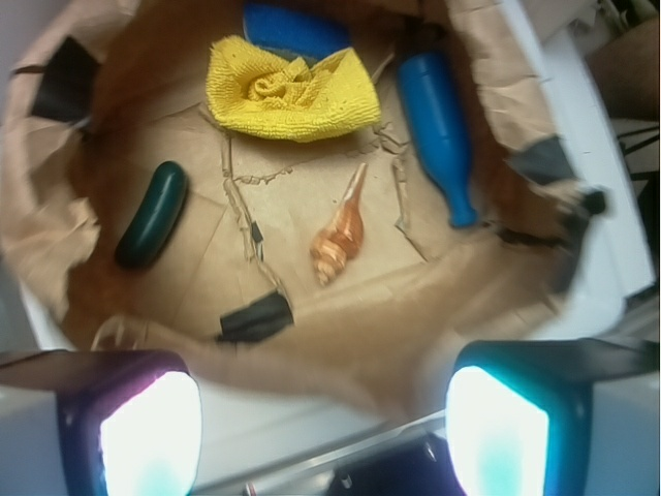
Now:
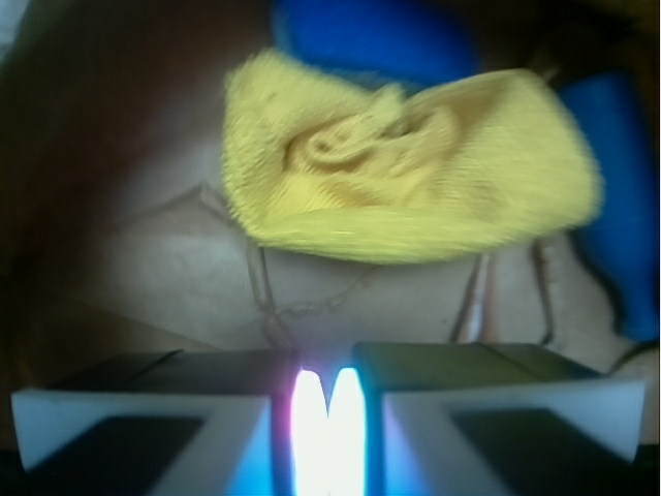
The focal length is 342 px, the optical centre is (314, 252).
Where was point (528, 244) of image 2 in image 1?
[389, 159]
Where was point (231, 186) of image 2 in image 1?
[209, 94]
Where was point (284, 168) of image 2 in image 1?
[244, 96]
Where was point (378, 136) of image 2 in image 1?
[289, 81]
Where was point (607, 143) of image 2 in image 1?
[426, 93]
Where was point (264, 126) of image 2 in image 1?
[227, 67]
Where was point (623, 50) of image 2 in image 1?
[446, 39]
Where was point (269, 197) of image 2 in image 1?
[231, 105]
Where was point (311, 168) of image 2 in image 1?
[257, 97]
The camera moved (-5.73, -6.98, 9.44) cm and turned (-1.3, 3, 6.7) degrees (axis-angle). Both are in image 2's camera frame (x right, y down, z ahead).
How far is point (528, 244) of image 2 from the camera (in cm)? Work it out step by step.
In image 1: (389, 159)
Lens distortion: too large to triangulate
Estimated depth ≈ 13.8 cm
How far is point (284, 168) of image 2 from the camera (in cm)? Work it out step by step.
In image 1: (244, 96)
Lens distortion: small
With the camera's turn undone = (244, 96) rotated by (1.3, -3, -6.7) degrees = (206, 95)
Shift in x = 206 - 284 = -78 px
Pixels from centre = 206 - 314 = -108 px
Depth = (focal length · move right - pixels from centre · move ahead) / shift = (342 · (-5.73) - (-108) · 9.44) / (-78) = (-1959.66 - (-1019.52)) / (-78) = -940.14 / (-78) = 12.1 cm
